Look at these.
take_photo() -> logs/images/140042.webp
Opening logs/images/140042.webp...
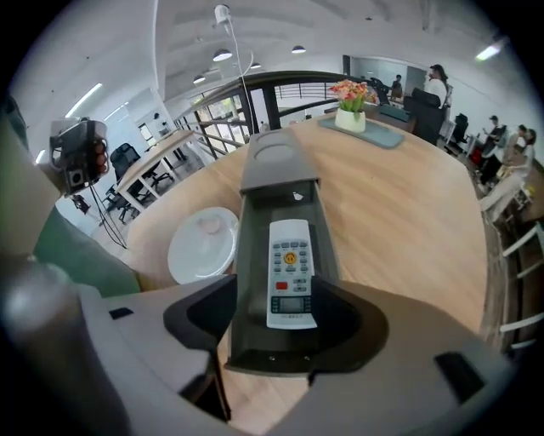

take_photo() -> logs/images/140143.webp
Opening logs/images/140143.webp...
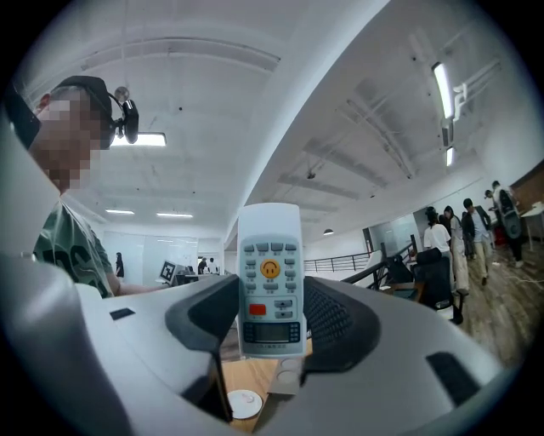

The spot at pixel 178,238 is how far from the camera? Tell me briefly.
Around 433.9 centimeters.
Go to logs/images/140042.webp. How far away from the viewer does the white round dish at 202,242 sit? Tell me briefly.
It's about 20.7 centimeters away.
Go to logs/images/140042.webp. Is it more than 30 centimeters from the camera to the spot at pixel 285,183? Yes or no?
No
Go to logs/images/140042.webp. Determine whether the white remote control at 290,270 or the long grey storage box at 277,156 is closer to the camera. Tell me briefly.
The white remote control, I think.
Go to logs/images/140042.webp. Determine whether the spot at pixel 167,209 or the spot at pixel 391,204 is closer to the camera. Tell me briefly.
The spot at pixel 391,204 is in front.
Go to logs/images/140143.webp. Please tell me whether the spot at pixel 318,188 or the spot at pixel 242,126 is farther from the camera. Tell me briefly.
The spot at pixel 318,188 is further away.
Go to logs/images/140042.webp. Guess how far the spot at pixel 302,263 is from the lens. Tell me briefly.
Depth: 13.7 centimeters.
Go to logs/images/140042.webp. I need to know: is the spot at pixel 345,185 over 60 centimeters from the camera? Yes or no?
No
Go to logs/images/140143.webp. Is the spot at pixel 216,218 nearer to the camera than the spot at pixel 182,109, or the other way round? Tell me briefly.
The spot at pixel 182,109, I think.
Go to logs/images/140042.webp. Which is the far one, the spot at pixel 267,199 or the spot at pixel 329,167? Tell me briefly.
the spot at pixel 329,167
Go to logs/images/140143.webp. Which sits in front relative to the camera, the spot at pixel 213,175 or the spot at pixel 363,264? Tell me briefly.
That would be the spot at pixel 213,175.
